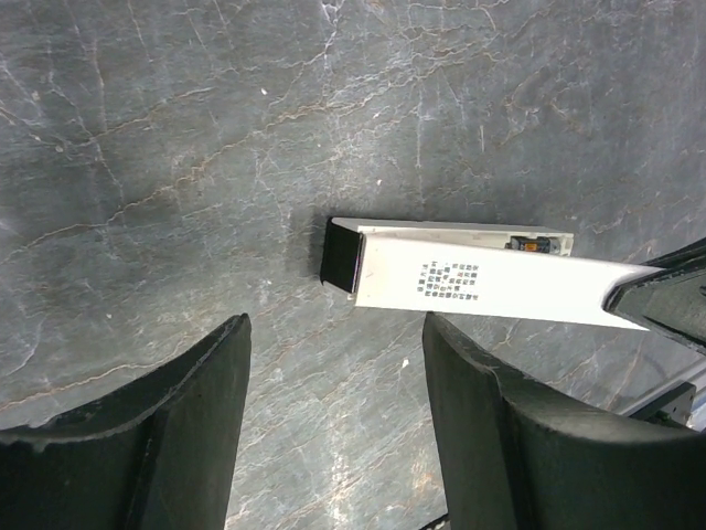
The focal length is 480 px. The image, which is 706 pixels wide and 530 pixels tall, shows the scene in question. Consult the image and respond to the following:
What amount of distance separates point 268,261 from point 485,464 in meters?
0.119

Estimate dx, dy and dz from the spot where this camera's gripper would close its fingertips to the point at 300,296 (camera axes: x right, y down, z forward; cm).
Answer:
(-1.7, -0.7, 4.8)

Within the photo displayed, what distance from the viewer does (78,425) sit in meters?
0.067

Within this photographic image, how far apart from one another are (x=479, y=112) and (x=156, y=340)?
176 mm

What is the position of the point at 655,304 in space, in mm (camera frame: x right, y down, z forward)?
(128, 17, 202)

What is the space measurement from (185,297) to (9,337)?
53mm

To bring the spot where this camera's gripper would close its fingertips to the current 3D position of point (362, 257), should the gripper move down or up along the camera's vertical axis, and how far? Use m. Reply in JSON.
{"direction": "up", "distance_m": 0.022}

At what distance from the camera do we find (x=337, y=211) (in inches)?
7.74

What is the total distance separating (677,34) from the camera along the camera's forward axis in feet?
1.037

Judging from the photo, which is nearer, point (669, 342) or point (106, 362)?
point (106, 362)

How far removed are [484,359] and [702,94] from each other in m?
0.376

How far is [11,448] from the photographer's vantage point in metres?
0.041

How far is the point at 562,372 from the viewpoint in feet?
1.149

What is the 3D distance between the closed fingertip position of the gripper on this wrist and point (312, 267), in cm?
5.2

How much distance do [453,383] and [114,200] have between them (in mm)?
115

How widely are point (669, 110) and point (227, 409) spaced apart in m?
0.367

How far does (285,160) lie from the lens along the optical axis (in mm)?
177

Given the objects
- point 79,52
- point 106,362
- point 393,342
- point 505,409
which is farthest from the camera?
point 393,342

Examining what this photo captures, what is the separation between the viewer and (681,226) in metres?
0.404

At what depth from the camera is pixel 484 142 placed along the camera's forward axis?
0.236 meters

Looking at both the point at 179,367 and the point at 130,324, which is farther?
the point at 130,324

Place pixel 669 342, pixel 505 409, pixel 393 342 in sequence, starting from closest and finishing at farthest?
pixel 505 409 → pixel 393 342 → pixel 669 342

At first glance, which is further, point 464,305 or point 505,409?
point 464,305

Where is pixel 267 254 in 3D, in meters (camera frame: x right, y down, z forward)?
(-0.033, -0.004, 0.183)

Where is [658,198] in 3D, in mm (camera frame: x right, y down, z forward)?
(233, -51, 364)

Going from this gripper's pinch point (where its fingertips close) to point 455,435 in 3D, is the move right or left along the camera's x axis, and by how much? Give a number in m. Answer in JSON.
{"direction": "right", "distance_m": 0.028}

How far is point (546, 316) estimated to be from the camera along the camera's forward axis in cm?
20.2
